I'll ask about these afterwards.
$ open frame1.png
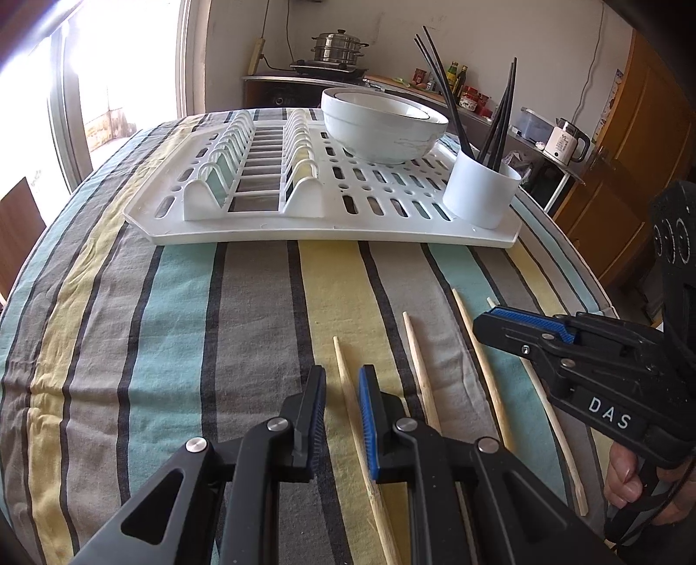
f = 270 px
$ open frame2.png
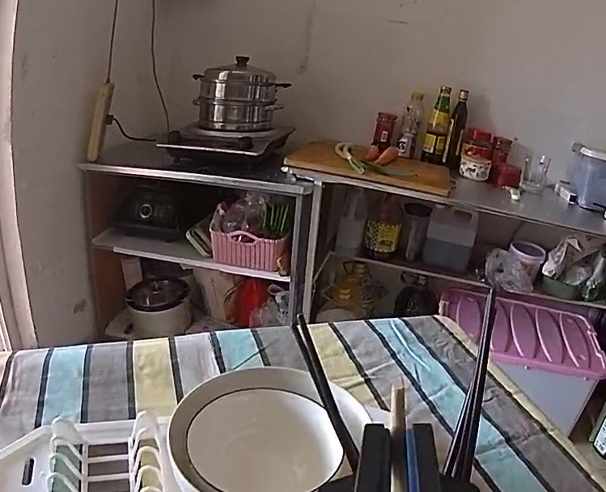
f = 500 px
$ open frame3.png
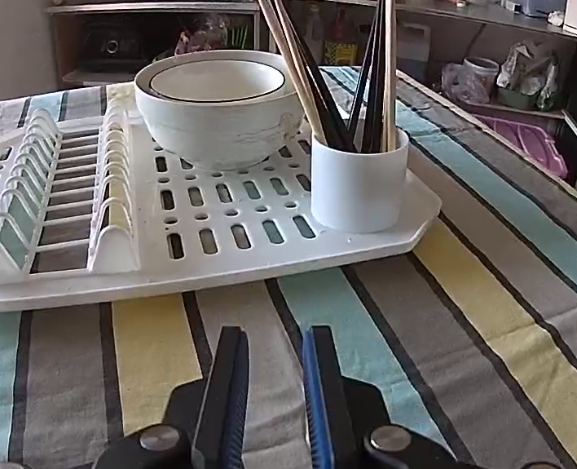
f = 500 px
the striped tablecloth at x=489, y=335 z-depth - 285 mm
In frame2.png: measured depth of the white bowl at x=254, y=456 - 353 mm
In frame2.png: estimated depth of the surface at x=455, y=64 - 1527 mm
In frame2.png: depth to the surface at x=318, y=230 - 1396 mm
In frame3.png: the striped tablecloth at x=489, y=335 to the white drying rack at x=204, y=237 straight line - 200 mm
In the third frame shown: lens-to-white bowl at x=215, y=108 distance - 358 mm
